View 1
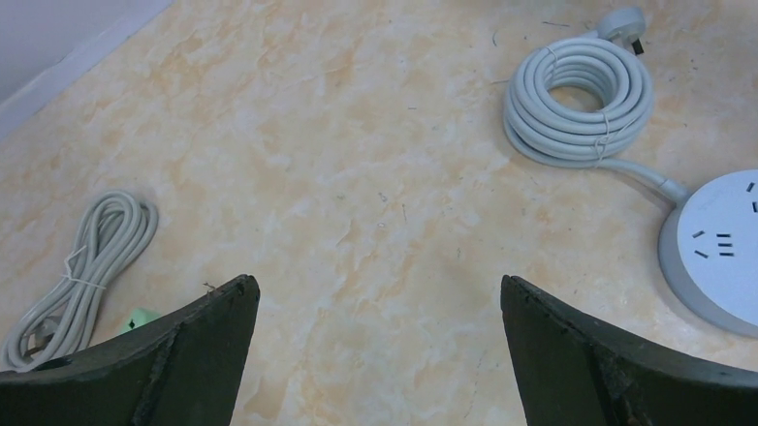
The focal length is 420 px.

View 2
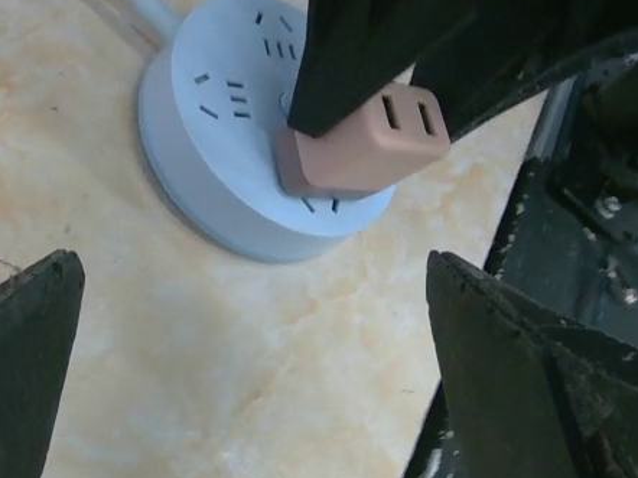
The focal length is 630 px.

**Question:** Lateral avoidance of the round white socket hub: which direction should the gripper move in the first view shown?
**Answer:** left

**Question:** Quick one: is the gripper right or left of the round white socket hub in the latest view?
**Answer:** right

